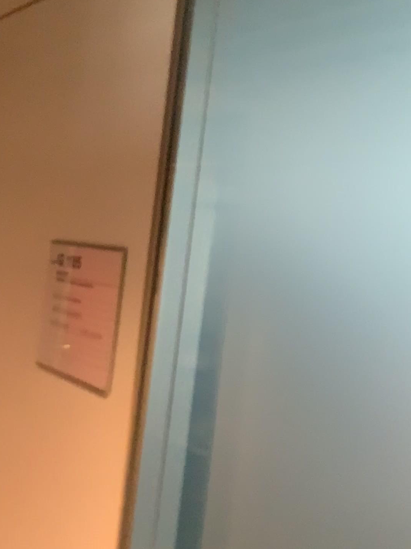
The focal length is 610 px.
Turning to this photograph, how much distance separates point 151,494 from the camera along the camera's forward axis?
84 cm

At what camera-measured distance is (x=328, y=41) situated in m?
0.75

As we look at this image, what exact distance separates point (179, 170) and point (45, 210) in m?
0.34

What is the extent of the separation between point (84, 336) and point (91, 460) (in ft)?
0.59

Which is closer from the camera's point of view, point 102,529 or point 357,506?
point 357,506

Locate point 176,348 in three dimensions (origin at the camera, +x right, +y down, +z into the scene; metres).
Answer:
(-0.04, 0.10, 0.85)

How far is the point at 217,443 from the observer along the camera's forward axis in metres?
0.86

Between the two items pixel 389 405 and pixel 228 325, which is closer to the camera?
pixel 389 405

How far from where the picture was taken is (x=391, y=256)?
2.23 ft

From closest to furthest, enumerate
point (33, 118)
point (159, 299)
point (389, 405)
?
point (389, 405) < point (159, 299) < point (33, 118)

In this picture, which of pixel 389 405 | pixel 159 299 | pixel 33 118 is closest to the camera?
pixel 389 405

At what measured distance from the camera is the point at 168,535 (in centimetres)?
87

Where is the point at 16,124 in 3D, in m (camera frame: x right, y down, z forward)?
(-0.36, -0.29, 1.15)

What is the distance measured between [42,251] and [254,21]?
511 millimetres

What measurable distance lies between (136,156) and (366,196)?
1.09 feet

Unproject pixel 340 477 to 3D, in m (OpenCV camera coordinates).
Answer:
(0.16, 0.23, 0.71)

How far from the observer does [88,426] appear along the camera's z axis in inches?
35.6

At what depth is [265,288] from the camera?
81cm

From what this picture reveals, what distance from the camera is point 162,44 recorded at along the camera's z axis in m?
0.83

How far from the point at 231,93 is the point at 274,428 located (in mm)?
468

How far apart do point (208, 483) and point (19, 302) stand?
0.48 m

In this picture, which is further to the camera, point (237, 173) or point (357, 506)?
point (237, 173)

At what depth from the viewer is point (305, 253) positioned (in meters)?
0.76
